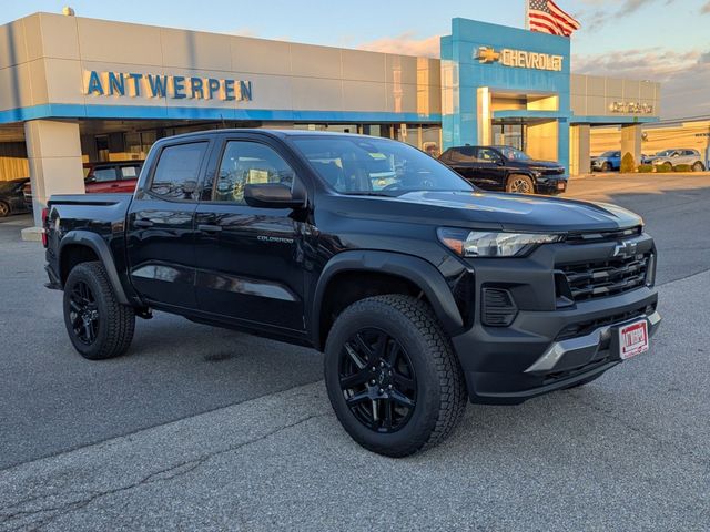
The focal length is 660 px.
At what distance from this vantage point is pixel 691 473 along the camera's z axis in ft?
11.1

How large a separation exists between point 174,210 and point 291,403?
1.69 m

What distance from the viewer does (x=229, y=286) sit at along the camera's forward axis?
14.8ft

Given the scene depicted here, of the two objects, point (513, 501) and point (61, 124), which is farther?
point (61, 124)

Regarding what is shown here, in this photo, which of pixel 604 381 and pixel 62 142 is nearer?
pixel 604 381

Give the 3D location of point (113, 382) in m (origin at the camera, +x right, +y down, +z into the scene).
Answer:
(-1.86, 0.90, 5.09)

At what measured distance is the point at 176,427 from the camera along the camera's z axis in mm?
4156

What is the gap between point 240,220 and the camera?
4406 mm

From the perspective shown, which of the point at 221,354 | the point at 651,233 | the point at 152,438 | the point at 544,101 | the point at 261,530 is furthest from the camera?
the point at 544,101

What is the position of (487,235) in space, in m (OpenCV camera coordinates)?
(0.67, -0.15, 3.32)

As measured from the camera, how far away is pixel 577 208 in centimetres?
381

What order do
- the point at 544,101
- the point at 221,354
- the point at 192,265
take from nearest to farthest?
the point at 192,265
the point at 221,354
the point at 544,101

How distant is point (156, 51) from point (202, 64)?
138 centimetres

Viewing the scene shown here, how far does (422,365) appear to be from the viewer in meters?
3.39

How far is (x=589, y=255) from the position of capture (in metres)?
3.45

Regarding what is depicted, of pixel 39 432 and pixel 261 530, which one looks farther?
pixel 39 432

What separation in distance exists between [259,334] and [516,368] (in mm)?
1927

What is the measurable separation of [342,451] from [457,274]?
1.26m

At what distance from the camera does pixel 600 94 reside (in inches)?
1454

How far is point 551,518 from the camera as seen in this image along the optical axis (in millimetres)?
2992

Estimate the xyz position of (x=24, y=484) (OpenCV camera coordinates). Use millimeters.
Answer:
(-1711, 1136, 3424)

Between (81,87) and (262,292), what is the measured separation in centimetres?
1436

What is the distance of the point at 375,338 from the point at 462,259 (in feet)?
2.31
